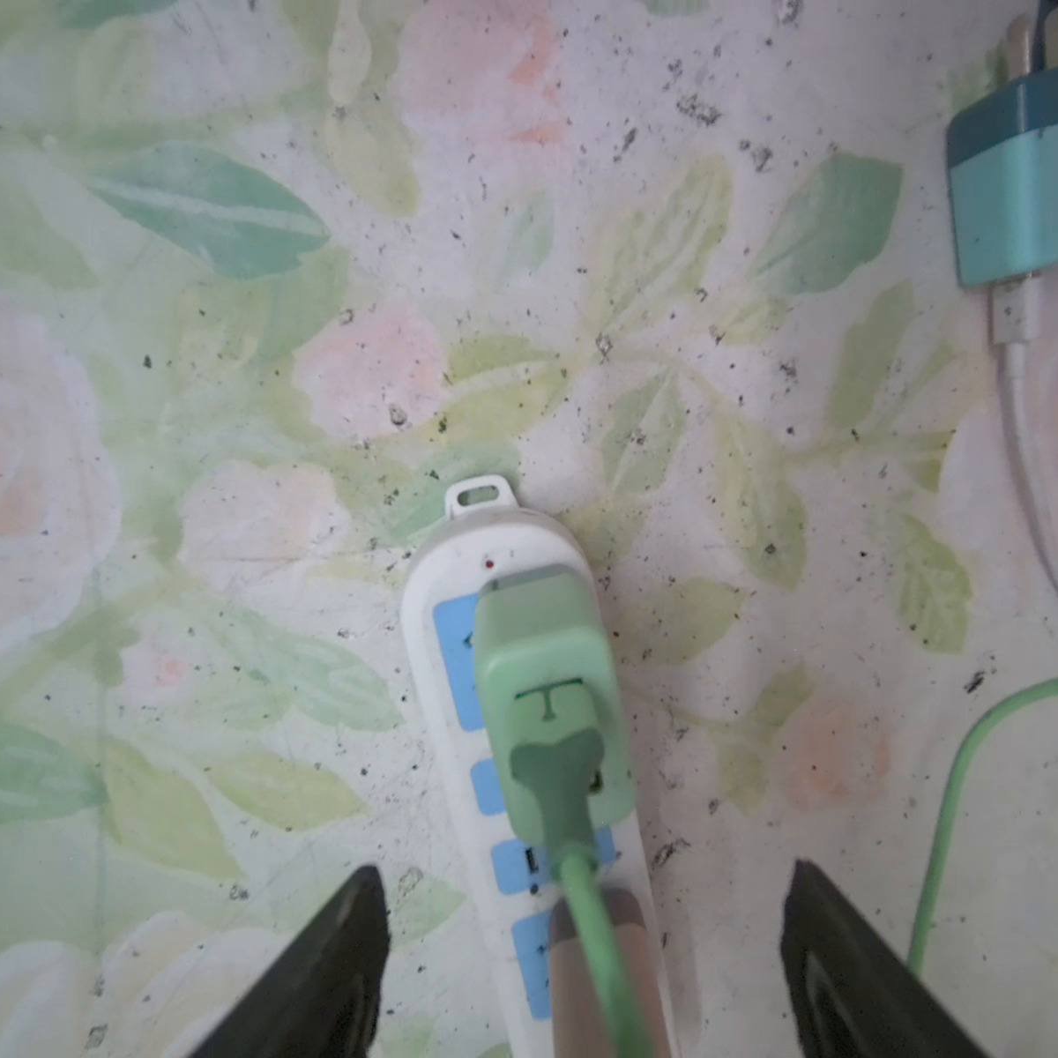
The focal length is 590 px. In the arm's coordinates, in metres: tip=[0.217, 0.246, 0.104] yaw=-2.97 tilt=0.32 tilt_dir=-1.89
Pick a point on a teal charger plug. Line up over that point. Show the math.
Teal charger plug: at (1046, 145)
Going straight down, the gripper lands at: (579, 898)
Offset right in the image ~ 0.134 m
Offset up in the image ~ 0.137 m
Image right, in the arm's axes = (cos(yaw), sin(yaw)) = (cos(-2.97), sin(-2.97)) = (-0.985, -0.171)
Image up, in the arm's axes = (-sin(yaw), cos(yaw)) = (0.171, -0.985)
Move = offset right * image right + offset up * image up = 0.134 * (-0.985, -0.171) + 0.137 * (0.171, -0.985) = (-0.109, -0.158) m
Goal = tip + move = (0.217, 0.246) + (-0.109, -0.158) = (0.108, 0.088) m
Length of the move = sqrt((-0.109)**2 + (-0.158)**2) = 0.192 m
Lined up already (within 0.02 m)? 0.192 >= 0.02, so no
